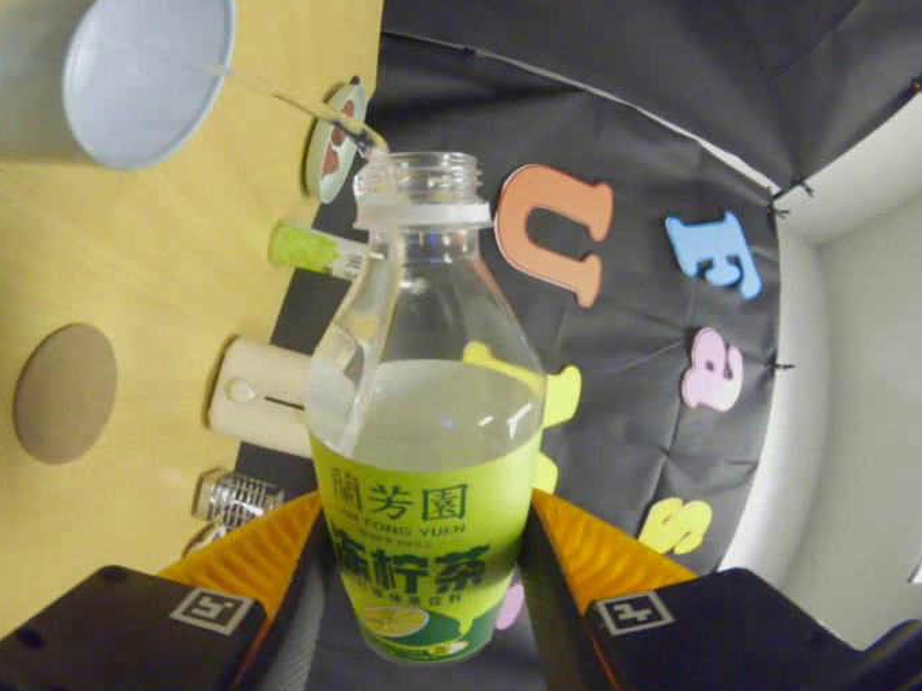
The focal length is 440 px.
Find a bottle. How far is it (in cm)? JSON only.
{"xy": [422, 417], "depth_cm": 8.9}
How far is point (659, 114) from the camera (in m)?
0.950
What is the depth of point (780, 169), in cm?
98.5
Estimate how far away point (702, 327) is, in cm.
97.7
